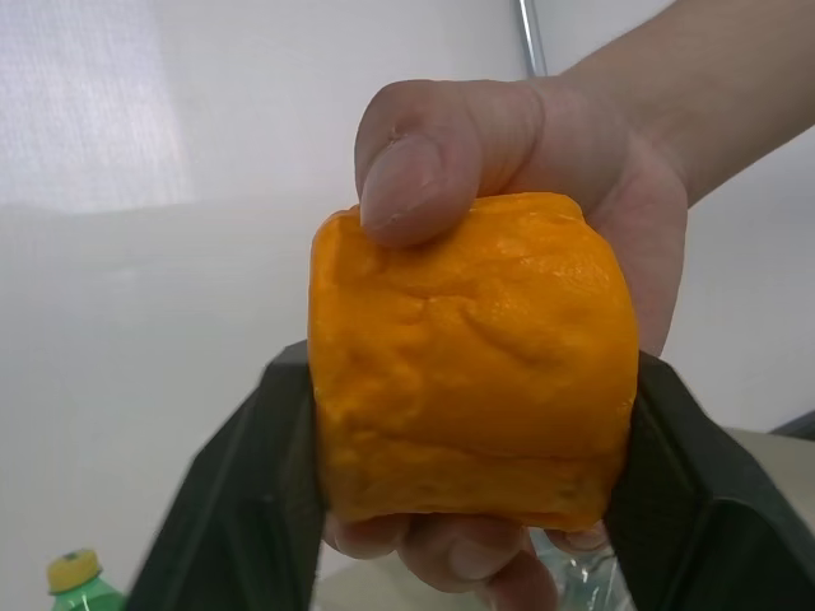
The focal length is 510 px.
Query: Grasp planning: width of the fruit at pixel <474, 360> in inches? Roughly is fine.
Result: around 2 inches
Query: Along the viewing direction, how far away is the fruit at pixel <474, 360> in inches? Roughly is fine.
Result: around 3 inches
